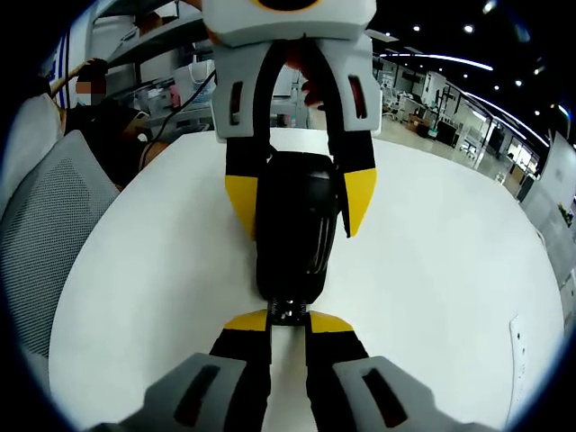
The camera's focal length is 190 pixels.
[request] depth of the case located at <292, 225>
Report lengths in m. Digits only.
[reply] 0.096
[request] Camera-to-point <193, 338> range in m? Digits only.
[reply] 0.103
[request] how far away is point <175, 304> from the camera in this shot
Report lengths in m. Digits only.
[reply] 0.119
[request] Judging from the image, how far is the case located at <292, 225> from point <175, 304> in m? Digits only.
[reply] 0.114
